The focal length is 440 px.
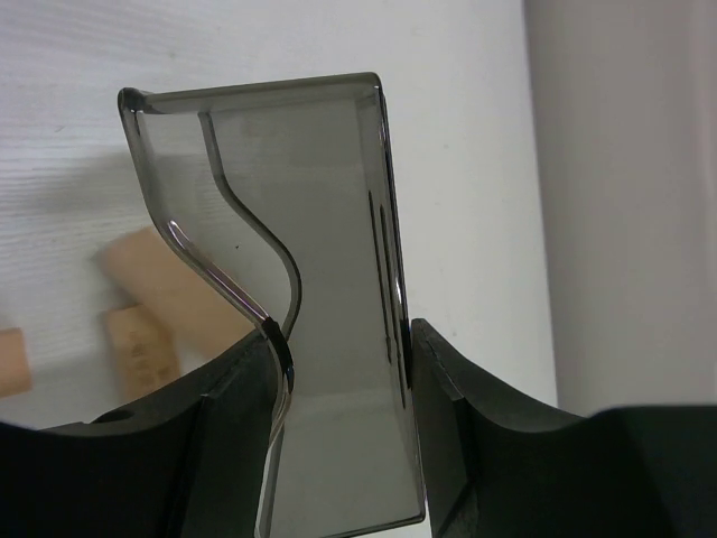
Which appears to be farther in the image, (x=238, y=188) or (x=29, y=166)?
(x=29, y=166)

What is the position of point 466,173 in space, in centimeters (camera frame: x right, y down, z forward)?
(9.5, -8.8, 39.5)

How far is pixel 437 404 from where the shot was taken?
0.091 metres

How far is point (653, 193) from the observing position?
45.1 cm

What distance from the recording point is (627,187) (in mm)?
467

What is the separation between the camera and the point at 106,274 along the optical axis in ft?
0.663

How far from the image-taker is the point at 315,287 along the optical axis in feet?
0.441

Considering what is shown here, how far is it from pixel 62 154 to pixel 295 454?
0.532 feet

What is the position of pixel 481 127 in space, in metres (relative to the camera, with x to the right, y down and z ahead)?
(0.112, -0.135, 0.410)

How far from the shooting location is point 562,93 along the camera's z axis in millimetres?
499

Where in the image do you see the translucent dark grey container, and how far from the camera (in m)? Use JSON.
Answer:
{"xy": [325, 203], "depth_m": 0.128}

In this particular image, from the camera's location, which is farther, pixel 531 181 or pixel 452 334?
pixel 531 181

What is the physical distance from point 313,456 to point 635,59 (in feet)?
1.651

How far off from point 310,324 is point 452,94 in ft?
1.023

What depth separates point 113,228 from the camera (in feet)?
0.667

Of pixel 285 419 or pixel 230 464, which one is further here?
pixel 285 419

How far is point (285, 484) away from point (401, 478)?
0.127 feet

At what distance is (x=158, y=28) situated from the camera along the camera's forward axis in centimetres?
21.7
